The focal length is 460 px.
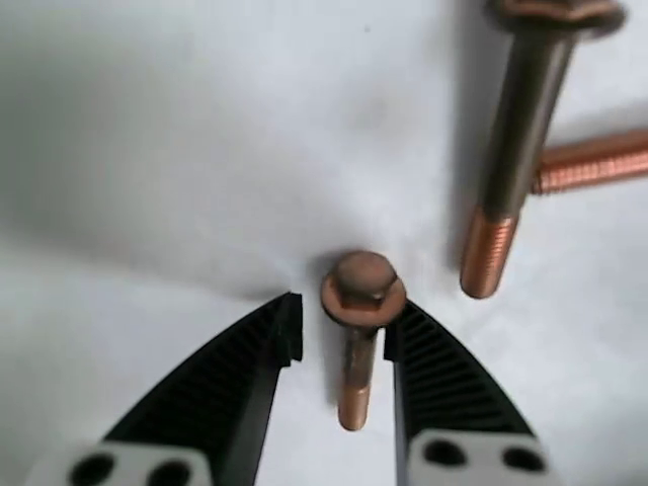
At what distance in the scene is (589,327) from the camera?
151 millimetres

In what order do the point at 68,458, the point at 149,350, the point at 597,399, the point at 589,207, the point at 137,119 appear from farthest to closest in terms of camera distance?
the point at 597,399 > the point at 149,350 > the point at 589,207 > the point at 137,119 > the point at 68,458

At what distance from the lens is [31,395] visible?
0.543 ft

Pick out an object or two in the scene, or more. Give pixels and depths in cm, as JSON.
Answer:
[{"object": "copper bolt", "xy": [357, 333], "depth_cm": 13.1}]

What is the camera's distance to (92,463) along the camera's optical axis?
74 mm

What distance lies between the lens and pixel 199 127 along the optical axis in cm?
10.2

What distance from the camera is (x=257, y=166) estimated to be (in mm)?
108

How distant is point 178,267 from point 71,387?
0.244 ft

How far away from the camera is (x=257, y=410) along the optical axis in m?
0.100

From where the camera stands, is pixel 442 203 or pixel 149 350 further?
pixel 149 350

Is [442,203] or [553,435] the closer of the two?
[442,203]

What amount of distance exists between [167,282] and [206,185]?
0.122 ft

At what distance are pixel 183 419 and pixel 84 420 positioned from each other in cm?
11.7

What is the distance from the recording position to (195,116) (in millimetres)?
100

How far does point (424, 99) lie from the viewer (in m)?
0.099

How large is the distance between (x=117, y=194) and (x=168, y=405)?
0.175ft

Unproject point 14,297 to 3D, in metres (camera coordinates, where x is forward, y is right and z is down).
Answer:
(0.135, -0.091, 0.016)

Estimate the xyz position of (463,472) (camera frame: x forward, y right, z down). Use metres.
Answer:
(0.072, 0.022, 0.036)
